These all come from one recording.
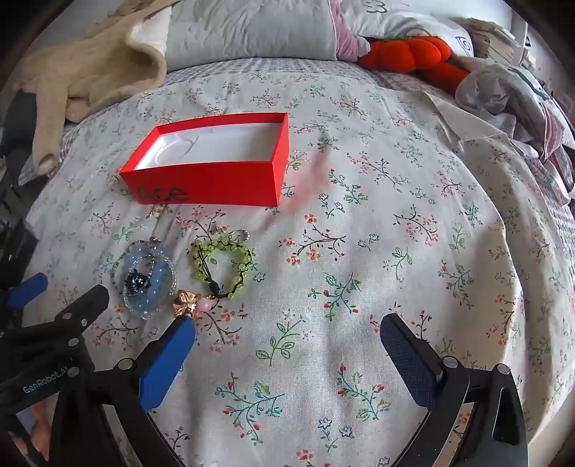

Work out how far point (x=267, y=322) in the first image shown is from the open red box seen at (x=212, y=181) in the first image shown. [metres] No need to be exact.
0.13 metres
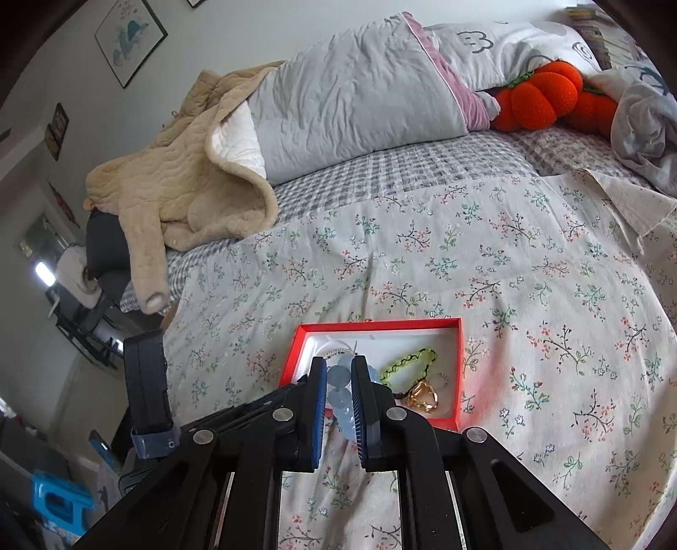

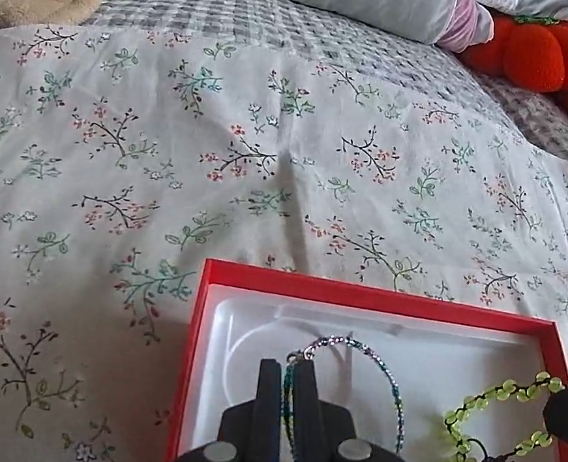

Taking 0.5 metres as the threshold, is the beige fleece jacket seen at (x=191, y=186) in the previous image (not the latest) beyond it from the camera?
yep
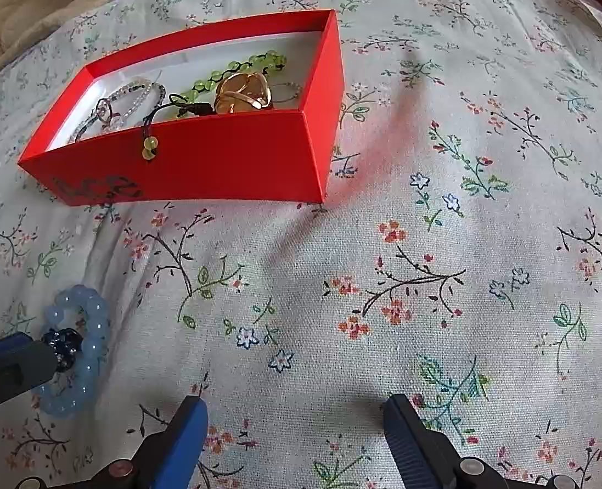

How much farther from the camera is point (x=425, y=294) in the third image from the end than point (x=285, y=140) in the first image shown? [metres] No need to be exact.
0.10 metres
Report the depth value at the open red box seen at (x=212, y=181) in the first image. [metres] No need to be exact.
0.19 metres
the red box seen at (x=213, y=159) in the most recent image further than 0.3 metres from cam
nope
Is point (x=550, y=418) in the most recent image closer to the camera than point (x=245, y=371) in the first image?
yep
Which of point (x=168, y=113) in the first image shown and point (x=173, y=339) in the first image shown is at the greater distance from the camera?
point (x=168, y=113) in the first image shown
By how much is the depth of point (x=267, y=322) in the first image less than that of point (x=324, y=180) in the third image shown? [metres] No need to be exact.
0.15 metres
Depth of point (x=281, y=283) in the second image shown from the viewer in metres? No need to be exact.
0.49 metres
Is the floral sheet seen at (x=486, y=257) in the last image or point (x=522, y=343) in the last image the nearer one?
point (x=522, y=343) in the last image
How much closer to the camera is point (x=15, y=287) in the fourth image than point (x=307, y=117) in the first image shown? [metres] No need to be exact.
0.16 metres
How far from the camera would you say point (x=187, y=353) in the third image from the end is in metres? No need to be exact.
0.45 metres
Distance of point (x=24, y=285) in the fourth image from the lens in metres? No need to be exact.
0.17 metres
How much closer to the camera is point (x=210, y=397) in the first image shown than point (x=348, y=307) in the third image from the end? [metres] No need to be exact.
0.23 metres
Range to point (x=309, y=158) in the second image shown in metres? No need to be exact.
0.64 metres
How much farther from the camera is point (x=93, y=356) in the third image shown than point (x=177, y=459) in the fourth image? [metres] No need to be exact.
0.09 metres
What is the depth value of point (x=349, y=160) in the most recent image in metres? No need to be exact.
0.17 metres
